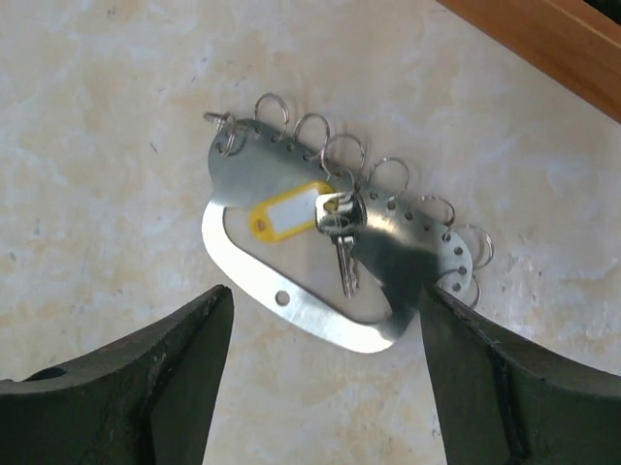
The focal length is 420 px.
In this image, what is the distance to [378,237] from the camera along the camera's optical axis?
0.686ft

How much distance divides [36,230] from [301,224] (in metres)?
0.167

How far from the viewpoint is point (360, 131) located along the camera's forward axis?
8.38 inches

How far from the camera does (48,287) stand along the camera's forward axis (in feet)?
0.859

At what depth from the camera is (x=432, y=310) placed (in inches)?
5.04

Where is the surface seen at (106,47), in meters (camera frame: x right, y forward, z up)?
(-0.118, 0.250, 0.107)

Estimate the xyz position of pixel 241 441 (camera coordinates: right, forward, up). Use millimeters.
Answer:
(-38, 231, -115)

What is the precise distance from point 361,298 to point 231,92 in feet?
0.429

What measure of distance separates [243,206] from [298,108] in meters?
0.060

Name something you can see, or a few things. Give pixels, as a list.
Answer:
- keyring [256, 174]

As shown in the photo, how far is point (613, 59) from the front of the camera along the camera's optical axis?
0.149m

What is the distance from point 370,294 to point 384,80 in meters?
0.109

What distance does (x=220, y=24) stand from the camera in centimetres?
23.2

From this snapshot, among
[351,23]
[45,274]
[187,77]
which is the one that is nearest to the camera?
[351,23]

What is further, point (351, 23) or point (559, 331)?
point (351, 23)

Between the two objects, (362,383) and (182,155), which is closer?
(362,383)

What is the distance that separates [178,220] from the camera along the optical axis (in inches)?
9.41

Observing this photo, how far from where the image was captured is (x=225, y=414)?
23.3 cm
